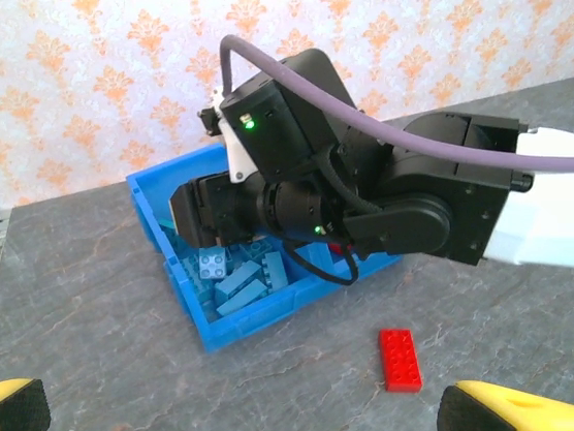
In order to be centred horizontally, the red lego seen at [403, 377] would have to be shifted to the left.
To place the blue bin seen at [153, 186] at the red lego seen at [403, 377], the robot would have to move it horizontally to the right in the image.
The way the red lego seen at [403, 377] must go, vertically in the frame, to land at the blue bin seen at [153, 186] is up.
